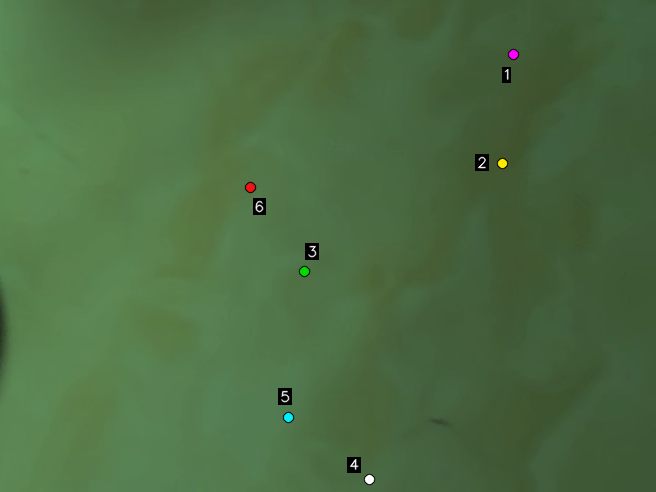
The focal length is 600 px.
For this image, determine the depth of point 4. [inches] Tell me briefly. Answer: The camera is 4 inches from point 4.
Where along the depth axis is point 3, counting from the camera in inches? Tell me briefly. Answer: Roughly 4 inches from the viewpoint.
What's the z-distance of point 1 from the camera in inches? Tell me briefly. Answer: 4 inches.
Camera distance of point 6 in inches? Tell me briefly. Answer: That's 4 inches.
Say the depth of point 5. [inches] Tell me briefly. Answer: Somewhere near 4 inches.
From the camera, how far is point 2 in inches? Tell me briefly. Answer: That's 4 inches.
